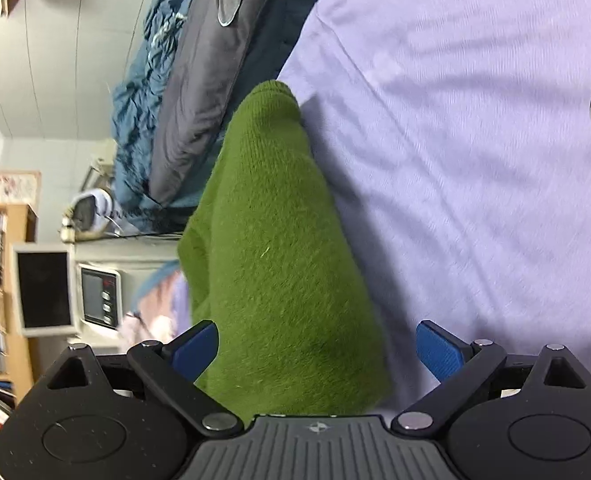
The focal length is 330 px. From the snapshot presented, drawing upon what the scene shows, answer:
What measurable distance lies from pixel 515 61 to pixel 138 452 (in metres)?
0.196

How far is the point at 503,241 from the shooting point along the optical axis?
13.6 cm

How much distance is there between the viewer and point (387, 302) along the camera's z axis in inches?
7.76

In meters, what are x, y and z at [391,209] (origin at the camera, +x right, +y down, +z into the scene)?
(0.058, -0.019, 0.194)

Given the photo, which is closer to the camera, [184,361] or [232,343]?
[184,361]

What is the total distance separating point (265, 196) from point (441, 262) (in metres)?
0.112

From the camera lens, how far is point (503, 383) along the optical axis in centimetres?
7.4

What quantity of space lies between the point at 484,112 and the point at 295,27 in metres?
0.507

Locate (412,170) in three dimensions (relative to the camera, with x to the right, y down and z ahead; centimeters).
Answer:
(6.7, -4.1, 18.0)

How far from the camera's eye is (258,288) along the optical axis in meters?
0.189

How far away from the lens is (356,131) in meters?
0.214

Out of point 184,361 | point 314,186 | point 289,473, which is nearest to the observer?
point 289,473

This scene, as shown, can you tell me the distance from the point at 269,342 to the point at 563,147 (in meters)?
0.178

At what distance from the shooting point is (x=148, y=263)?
105.9 cm

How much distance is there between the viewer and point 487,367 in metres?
0.072

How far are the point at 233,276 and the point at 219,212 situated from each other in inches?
2.15

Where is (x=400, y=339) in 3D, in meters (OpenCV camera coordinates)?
(0.063, 0.060, 0.187)

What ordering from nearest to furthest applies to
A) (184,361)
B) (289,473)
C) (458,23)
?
(289,473) < (184,361) < (458,23)

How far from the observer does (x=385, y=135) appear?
0.636 ft

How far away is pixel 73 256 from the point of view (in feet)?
3.302

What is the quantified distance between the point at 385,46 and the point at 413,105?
0.050 meters

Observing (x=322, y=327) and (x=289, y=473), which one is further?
(x=322, y=327)
